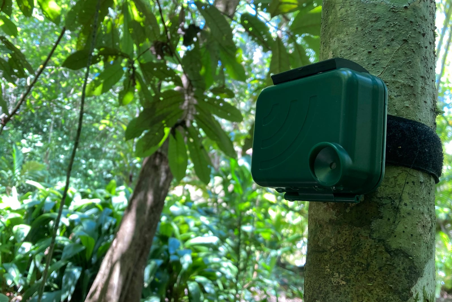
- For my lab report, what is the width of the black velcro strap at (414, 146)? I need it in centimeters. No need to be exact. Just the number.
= 3
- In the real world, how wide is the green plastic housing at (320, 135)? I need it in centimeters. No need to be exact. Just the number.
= 9
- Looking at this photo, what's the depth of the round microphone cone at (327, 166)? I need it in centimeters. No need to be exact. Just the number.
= 26
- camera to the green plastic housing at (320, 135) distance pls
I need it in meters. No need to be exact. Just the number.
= 0.26
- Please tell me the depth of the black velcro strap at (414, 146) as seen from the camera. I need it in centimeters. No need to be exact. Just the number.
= 28
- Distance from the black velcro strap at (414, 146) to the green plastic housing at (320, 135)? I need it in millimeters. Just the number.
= 70
